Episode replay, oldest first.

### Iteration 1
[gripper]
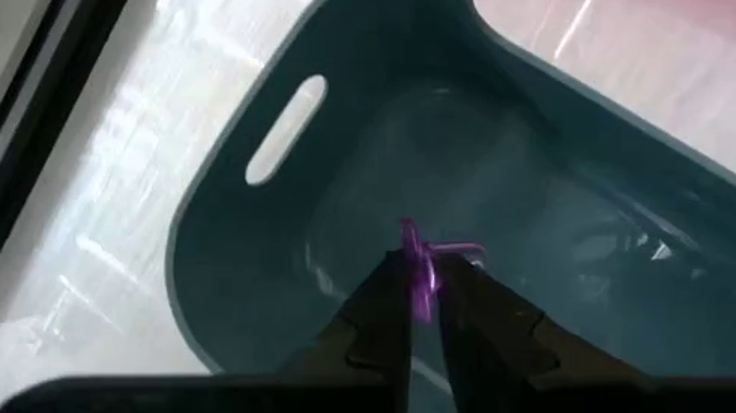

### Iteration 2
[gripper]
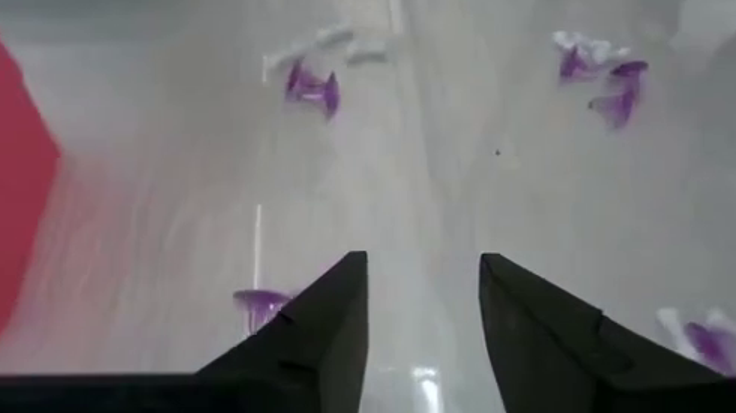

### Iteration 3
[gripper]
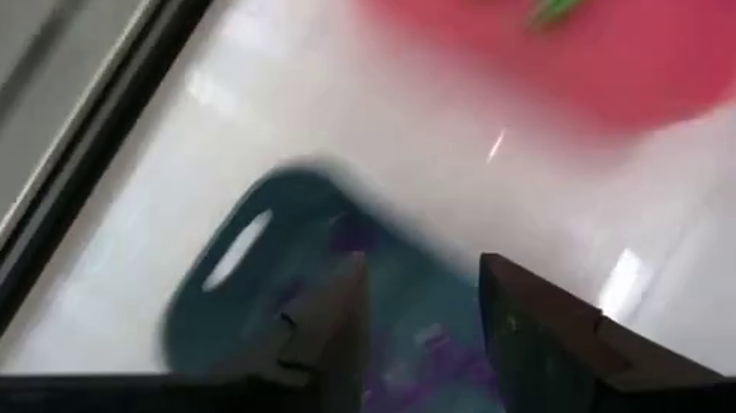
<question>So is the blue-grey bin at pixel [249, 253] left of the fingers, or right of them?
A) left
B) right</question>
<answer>A) left</answer>
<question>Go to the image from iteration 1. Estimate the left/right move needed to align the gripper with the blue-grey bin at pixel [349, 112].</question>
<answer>Left 20 millimetres.</answer>
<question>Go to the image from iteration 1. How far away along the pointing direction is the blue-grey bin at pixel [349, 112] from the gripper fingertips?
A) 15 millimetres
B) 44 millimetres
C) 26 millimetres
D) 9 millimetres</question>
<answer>B) 44 millimetres</answer>
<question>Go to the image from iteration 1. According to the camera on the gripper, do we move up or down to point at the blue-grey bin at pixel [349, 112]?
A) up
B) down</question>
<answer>A) up</answer>
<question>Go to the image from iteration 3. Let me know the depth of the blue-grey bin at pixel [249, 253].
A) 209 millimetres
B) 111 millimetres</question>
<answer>A) 209 millimetres</answer>
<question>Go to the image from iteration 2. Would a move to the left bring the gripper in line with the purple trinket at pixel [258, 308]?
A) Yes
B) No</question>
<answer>A) Yes</answer>
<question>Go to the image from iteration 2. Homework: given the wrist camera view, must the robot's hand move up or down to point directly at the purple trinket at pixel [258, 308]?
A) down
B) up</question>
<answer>A) down</answer>
